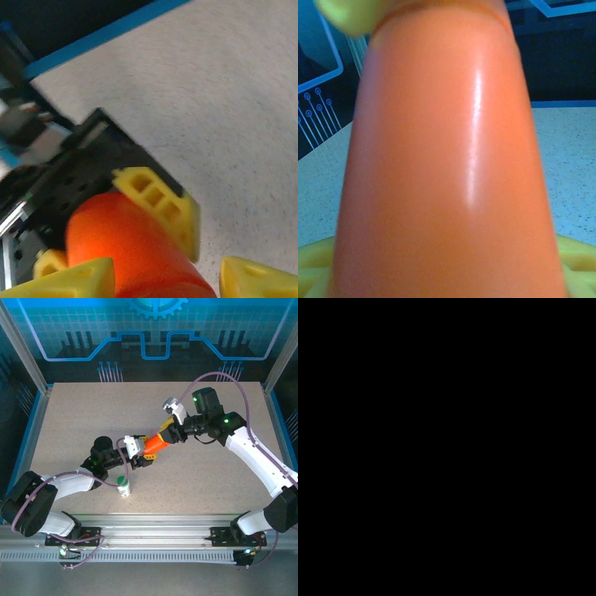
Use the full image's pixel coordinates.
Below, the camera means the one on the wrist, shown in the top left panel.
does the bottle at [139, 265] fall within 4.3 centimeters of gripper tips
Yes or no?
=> Yes.
